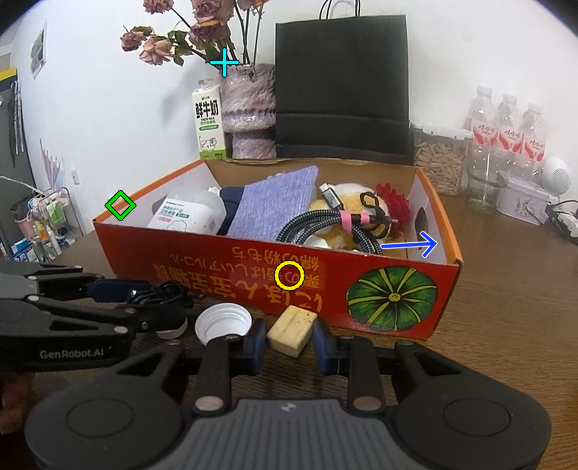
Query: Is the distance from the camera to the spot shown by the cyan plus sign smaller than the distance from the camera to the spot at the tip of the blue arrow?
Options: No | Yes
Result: No
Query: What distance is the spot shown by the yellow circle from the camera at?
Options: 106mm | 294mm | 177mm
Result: 177mm
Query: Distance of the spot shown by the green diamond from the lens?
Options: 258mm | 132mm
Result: 258mm
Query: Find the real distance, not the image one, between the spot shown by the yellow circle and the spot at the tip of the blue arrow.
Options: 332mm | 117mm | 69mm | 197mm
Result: 117mm
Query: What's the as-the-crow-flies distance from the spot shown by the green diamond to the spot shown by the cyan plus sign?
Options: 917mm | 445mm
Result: 445mm
